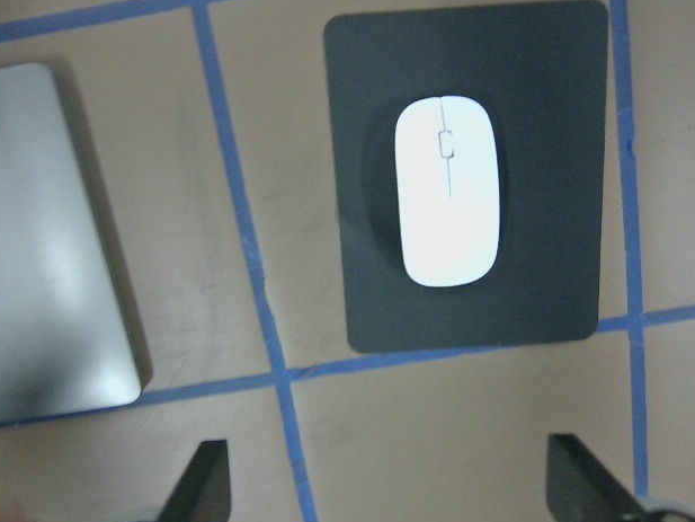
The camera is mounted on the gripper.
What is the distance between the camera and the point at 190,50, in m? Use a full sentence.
The point at 190,50 is at a depth of 0.297 meters.
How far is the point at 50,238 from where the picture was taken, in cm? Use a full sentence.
In this image, the depth of the point at 50,238 is roughly 31.5 centimeters.
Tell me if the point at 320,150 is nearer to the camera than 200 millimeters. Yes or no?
no
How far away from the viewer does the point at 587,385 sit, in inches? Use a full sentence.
From where the picture was taken, the point at 587,385 is about 13.9 inches away.
